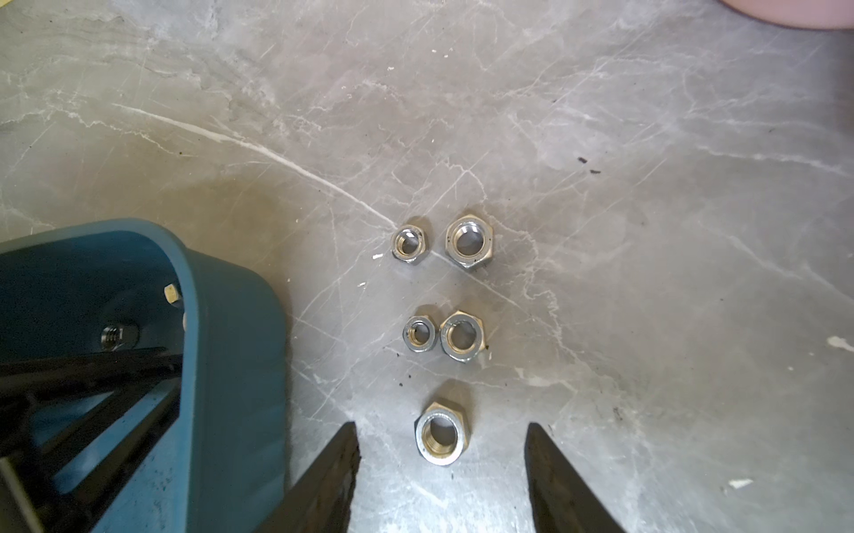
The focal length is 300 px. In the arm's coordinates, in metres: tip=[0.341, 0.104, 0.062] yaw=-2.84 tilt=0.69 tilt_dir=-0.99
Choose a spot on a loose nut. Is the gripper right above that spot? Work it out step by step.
Loose nut: at (440, 436)
Spot straight below the gripper: (462, 399)
Gap right in the picture ≈ -0.010 m
Gap up in the picture ≈ -0.016 m
Picture right, in the arm's axes = (cos(yaw), sin(yaw)) = (cos(-2.84), sin(-2.84)) = (-0.955, -0.297)
Picture up, in the arm's axes = (-sin(yaw), cos(yaw)) = (0.297, -0.955)
Move = gap right × picture right + gap up × picture up = -0.010 × (-0.955, -0.297) + (-0.016) × (0.297, -0.955) = (0.005, 0.018) m
Goal = tip + move = (0.341, 0.104) + (0.005, 0.018) = (0.346, 0.122) m
Distance to move = √(0.005² + 0.018²) = 0.019 m
Lined up (within 0.02 m)? 0.019 < 0.02, so yes
